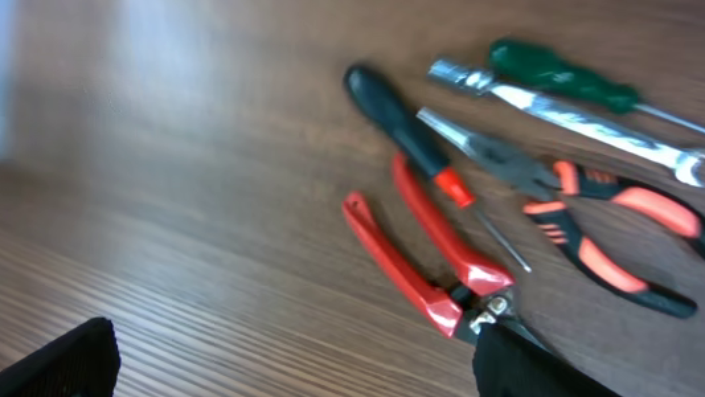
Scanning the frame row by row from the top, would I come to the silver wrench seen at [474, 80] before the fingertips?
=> Yes.
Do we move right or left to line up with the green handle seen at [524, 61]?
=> Right.
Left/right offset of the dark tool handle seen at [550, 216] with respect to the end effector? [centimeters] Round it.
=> 13 centimeters right.
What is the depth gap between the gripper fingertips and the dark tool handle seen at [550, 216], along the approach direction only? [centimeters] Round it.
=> Approximately 12 centimeters.
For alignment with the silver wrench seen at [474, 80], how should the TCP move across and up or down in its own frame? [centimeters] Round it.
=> 9 centimeters right, then 3 centimeters up.
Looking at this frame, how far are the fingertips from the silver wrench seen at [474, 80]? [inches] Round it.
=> Approximately 7 inches.
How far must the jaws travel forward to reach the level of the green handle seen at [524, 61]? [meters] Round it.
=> Approximately 0.15 meters.
